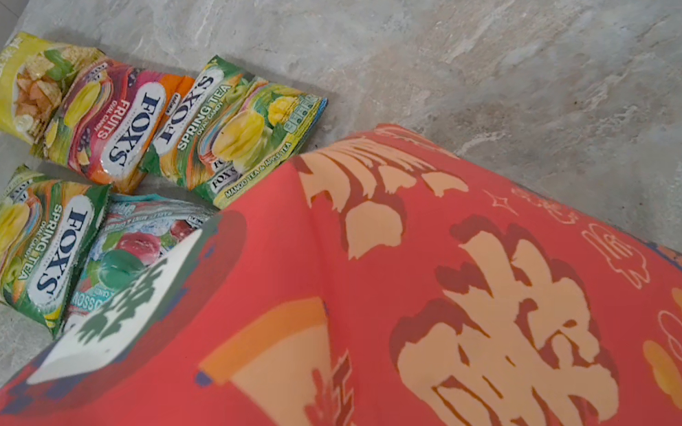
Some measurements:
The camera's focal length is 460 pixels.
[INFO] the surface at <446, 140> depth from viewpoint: 38.0 centimeters
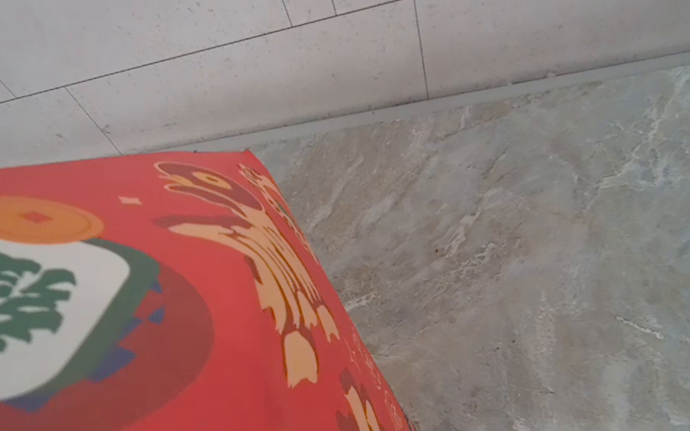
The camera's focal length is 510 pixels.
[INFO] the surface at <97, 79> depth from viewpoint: 50.0 centimeters
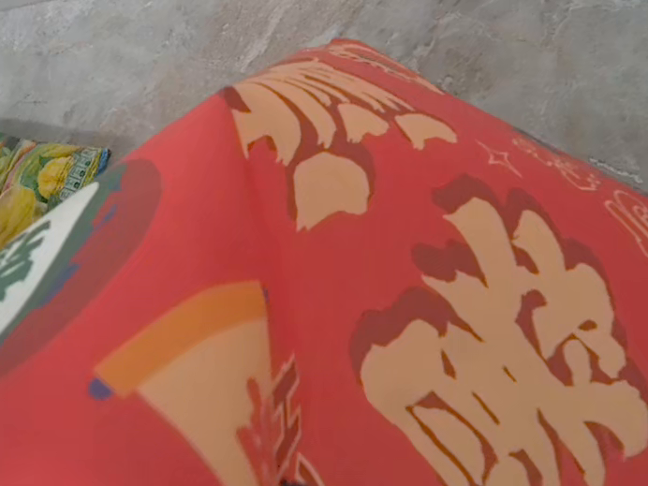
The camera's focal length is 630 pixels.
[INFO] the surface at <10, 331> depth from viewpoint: 9.3 centimeters
